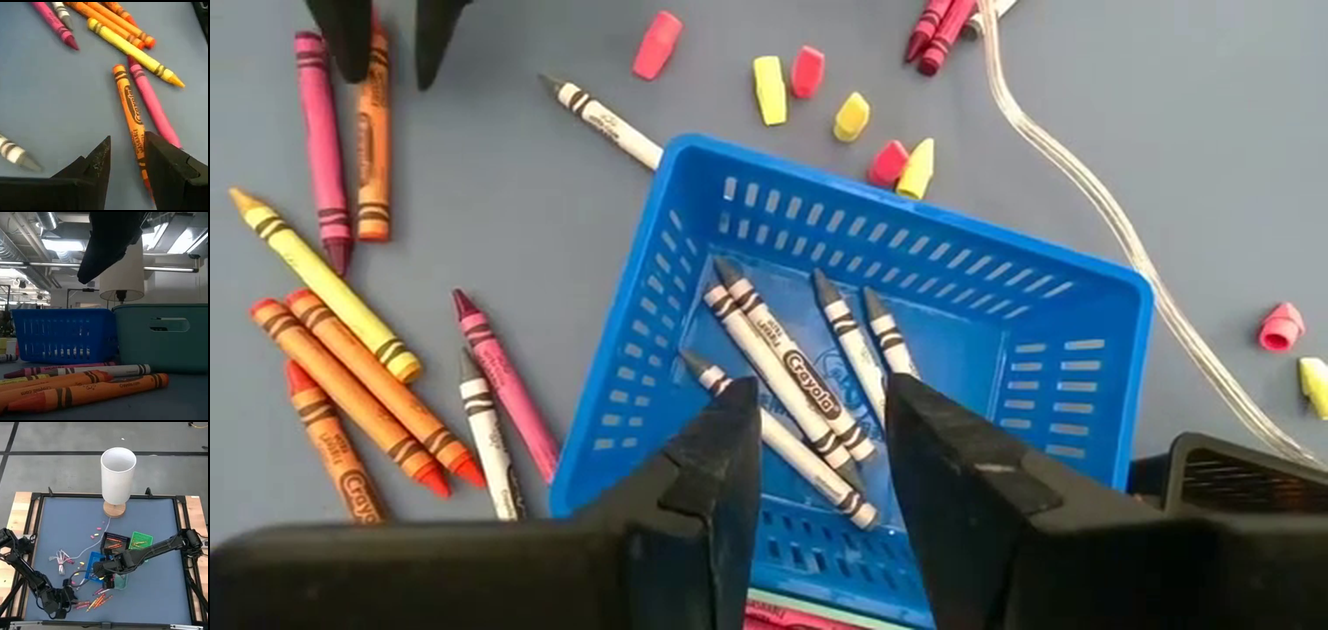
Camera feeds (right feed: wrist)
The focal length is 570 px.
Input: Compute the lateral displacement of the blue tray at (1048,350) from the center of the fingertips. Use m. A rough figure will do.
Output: 0.09 m to the right
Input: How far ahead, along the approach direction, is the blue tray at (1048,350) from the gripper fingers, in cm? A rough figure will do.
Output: about 9 cm
